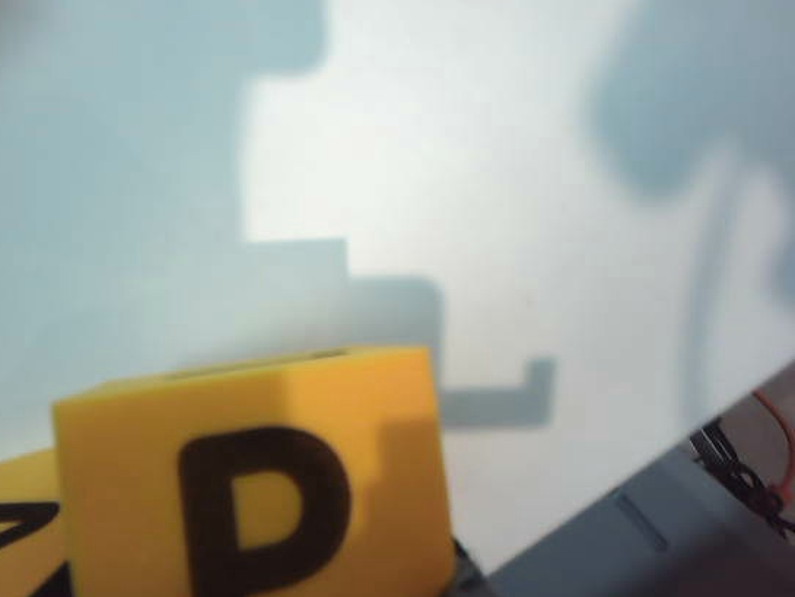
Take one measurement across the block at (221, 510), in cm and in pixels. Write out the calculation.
Physical size: about 4.9 cm
Edge pixels: (66, 528), (444, 486)
Apparent size = sqrt((444 - 66)^2 + (528 - 486)^2) = 380 px
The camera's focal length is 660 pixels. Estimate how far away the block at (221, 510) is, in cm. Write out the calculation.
Depth = focal length * physical size / apparent size = 660 * 4.9 / 380 = 8.5 cm
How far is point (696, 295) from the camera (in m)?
0.155
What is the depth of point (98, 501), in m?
0.083
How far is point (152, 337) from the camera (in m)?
0.148
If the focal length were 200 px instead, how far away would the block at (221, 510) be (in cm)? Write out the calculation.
Depth = focal length * physical size / apparent size = 200 * 4.9 / 380 = 2.6 cm
